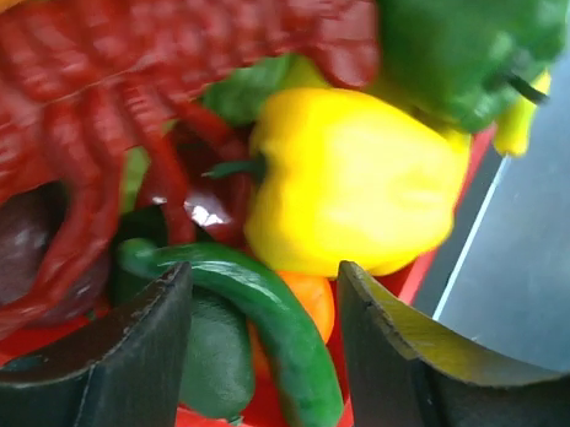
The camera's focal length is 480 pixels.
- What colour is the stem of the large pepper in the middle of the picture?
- The stem is dark green.
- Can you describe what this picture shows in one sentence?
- Two dark gripper fingers reach over a red container filled with colourful, shiny food items, including a yellow pepper, a curved green vegetable and a red lobster-like item.
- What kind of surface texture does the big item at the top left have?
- It has a glossy surface with ridged, bumpy segments.
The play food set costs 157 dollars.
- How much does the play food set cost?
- The play food set costs 157 dollars.
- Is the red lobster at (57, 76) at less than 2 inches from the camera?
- No
